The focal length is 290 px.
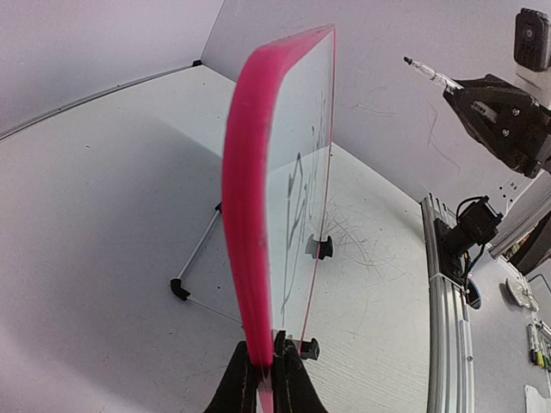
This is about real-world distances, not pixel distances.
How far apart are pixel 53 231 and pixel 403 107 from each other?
0.72 m

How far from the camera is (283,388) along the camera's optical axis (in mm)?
67

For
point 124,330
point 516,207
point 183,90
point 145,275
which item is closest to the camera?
point 124,330

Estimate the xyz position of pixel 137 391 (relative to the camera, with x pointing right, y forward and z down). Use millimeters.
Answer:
(-114, 201, 166)

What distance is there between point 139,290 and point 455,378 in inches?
18.18

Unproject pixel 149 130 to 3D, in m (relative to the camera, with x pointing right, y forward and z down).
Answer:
(-0.196, 0.449, -0.117)

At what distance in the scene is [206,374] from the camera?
240 mm

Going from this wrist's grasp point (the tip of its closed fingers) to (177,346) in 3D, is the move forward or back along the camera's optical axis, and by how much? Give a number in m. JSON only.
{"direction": "forward", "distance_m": 0.155}

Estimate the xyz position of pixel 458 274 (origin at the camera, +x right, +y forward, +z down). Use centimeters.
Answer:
(40.4, 52.0, 15.5)

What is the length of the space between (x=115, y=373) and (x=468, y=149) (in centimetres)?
81.7

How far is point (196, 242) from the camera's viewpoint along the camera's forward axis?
34.4 centimetres

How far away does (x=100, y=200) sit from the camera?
31.9 cm

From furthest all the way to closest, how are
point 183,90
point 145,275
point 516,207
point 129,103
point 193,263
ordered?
point 516,207, point 183,90, point 129,103, point 193,263, point 145,275

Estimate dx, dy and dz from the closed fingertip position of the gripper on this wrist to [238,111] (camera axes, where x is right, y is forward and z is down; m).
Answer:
(-0.005, -0.049, -0.066)

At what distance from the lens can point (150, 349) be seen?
0.23 metres

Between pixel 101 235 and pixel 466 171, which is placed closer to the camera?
pixel 101 235

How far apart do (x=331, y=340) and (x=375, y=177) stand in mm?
469

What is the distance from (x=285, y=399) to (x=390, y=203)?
0.63m

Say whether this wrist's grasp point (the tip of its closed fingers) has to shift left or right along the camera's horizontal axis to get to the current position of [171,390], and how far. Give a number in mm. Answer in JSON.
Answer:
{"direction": "left", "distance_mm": 87}

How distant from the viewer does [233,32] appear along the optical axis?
684mm

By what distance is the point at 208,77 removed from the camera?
68.0cm

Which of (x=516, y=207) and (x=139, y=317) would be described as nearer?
(x=139, y=317)

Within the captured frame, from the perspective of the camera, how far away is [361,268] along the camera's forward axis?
1.425ft

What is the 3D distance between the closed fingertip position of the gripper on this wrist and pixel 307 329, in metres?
0.25

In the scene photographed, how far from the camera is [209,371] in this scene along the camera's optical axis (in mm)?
244

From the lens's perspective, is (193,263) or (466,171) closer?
(193,263)

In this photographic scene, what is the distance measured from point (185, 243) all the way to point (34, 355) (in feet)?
0.69
